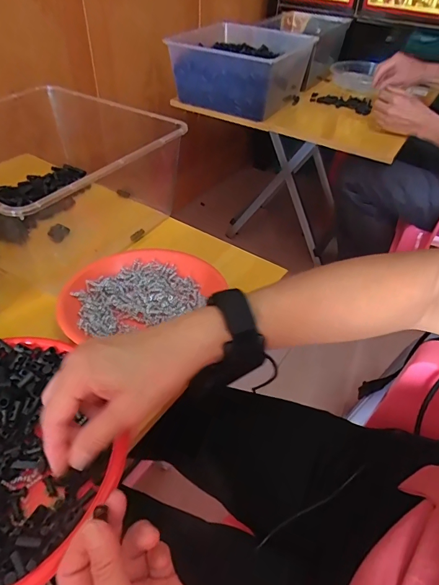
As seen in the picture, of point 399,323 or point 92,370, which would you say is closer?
point 92,370

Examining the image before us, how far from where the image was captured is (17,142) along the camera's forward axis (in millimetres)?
885

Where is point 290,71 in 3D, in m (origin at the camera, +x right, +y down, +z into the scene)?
(0.187, -0.582, 1.031)

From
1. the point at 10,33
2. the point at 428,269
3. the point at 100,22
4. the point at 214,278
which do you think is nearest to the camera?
the point at 428,269

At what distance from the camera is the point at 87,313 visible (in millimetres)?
452

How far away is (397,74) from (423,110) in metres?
0.191

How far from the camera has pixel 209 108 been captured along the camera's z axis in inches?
39.33

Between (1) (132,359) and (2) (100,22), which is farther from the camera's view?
(2) (100,22)

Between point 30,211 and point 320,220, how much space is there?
3.546 ft

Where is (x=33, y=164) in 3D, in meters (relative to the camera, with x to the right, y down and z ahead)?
(-0.354, -0.244, 0.747)

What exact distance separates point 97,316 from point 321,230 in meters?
1.040

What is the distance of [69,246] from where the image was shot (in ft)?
1.874

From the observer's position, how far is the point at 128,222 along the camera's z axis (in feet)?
2.128

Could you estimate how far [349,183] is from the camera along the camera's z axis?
0.963m

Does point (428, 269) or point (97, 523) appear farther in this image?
point (428, 269)

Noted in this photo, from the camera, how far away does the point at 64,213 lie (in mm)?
634

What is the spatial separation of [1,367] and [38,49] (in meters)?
0.810

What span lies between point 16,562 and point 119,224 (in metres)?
0.477

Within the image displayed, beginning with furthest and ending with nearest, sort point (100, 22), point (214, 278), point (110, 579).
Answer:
point (100, 22), point (214, 278), point (110, 579)

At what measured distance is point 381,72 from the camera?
1.041 meters

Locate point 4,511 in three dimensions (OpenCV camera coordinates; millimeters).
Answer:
(-170, 173, 309)

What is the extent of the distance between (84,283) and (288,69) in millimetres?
851

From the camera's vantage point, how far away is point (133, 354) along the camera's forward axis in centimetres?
26.7
